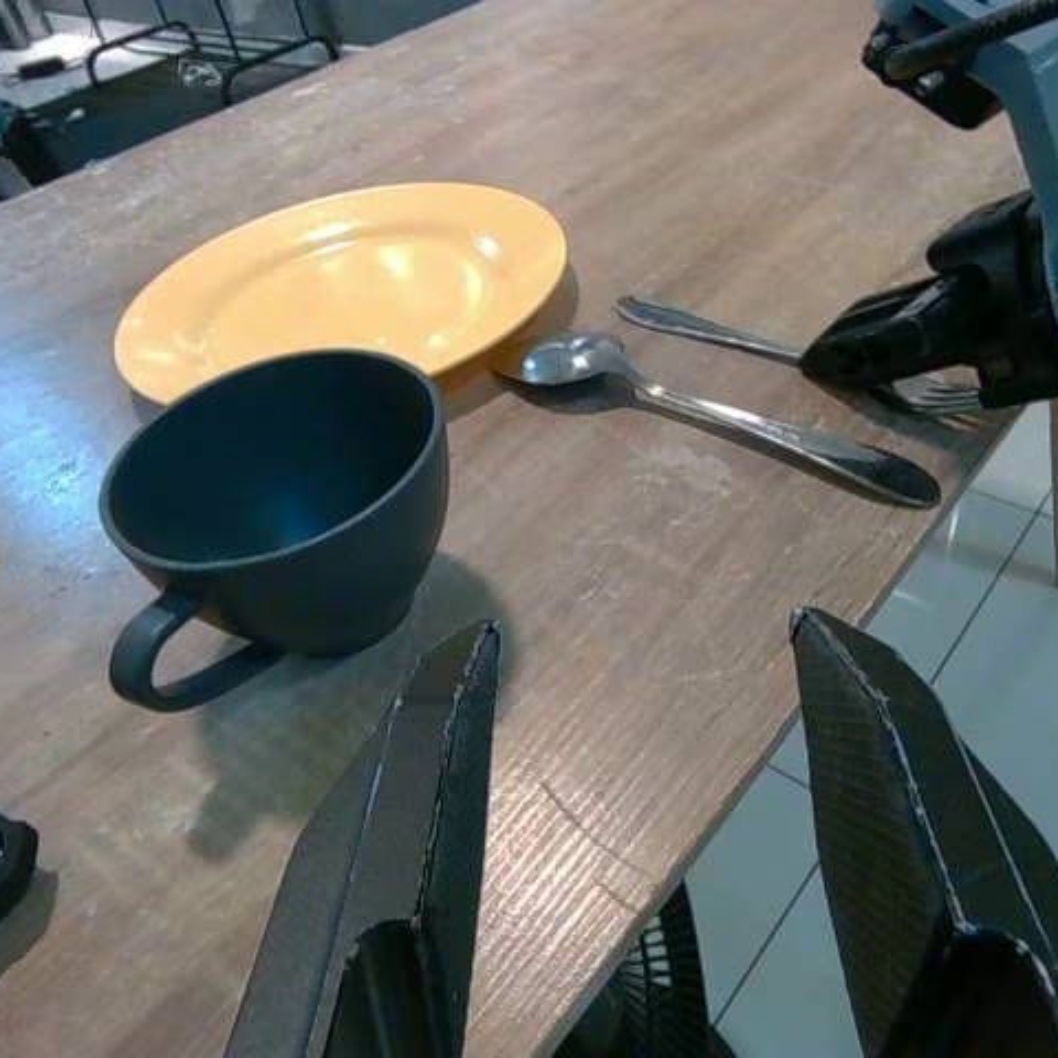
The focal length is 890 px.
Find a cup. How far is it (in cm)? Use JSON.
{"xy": [281, 497], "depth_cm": 28.4}
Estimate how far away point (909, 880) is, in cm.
7.0
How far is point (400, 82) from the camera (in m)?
0.679
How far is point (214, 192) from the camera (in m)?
0.566
